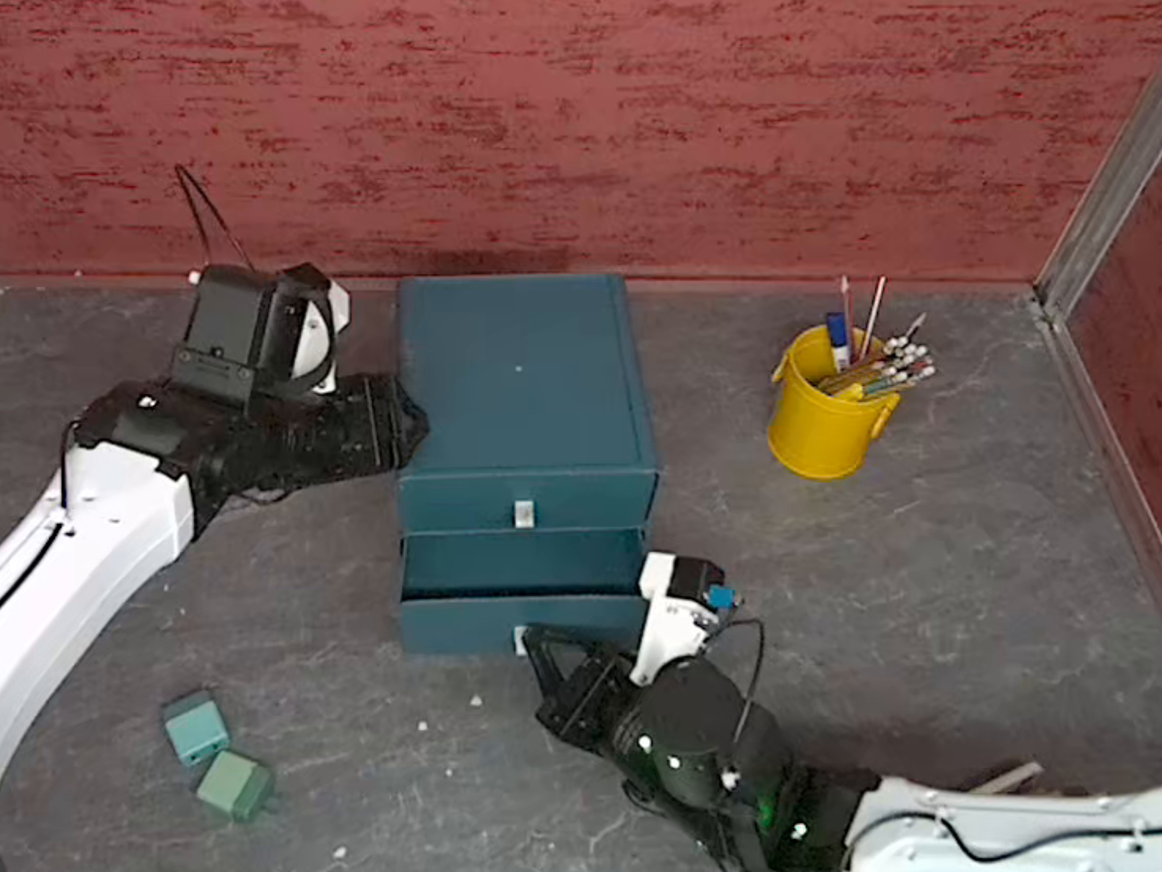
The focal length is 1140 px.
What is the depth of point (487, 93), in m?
1.081
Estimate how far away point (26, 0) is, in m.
1.008
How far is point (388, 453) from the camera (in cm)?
75.2
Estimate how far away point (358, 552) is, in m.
1.020
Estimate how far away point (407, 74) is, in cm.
106.2
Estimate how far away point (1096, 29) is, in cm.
103.3
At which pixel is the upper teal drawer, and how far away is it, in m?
(461, 500), 0.828 m
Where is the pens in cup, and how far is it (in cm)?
(882, 361), 94.9 cm
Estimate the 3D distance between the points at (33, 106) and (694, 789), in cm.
86.7
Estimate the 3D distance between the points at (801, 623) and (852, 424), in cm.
18.2
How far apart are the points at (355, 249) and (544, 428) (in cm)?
48.3
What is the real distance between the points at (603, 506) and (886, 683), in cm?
32.0
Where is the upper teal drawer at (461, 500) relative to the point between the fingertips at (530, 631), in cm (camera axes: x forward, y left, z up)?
0.2, 5.0, 9.4
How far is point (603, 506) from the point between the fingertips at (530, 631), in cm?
10.5
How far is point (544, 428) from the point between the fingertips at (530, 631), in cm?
14.7
